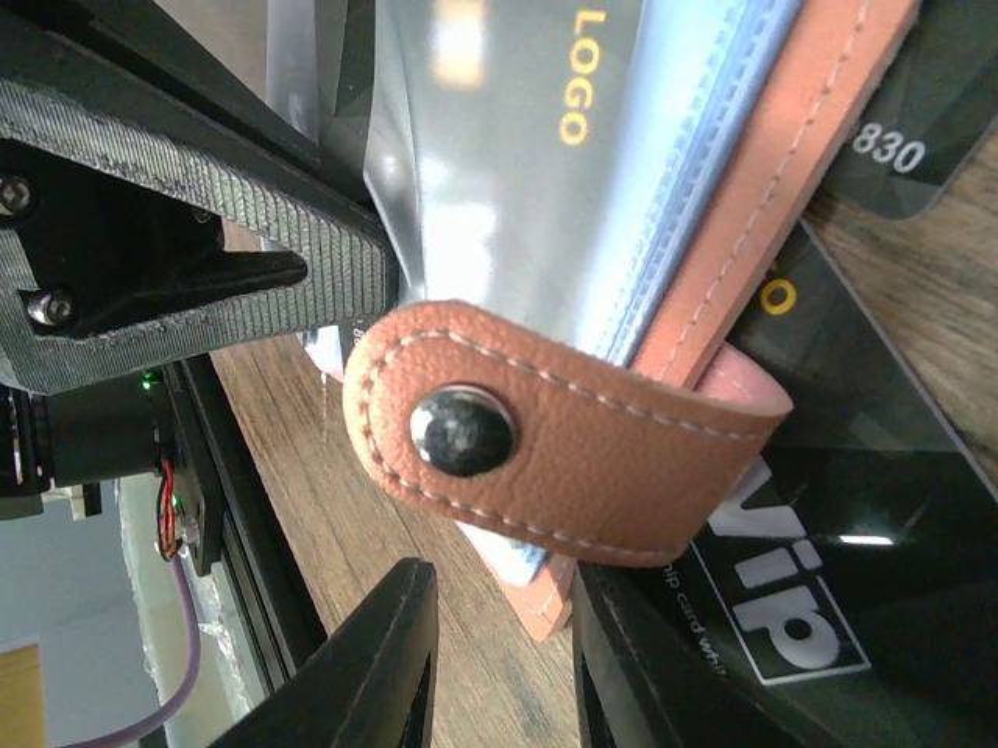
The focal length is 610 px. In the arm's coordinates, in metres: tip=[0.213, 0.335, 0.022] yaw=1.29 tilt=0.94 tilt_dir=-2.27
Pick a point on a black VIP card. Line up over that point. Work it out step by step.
Black VIP card: pixel (933, 108)
Going straight down, the gripper lands at: (537, 582)
Gap right in the picture ~ 0.050 m
Gap up in the picture ~ 0.063 m
Picture right, in the arm's axes = (cos(yaw), sin(yaw)) = (cos(1.29), sin(1.29)) = (0.277, 0.961)
Picture up, in the arm's axes = (-sin(yaw), cos(yaw)) = (-0.961, 0.277)
Move = gap right * picture right + gap up * picture up = 0.050 * (0.277, 0.961) + 0.063 * (-0.961, 0.277) = (-0.047, 0.066) m
New position = tip + move = (0.213, 0.335) + (-0.047, 0.066) = (0.166, 0.401) m
Length of the move = sqrt((-0.047)**2 + 0.066**2) = 0.081 m
Lined up already (within 0.02 m)? 0.081 >= 0.02, so no
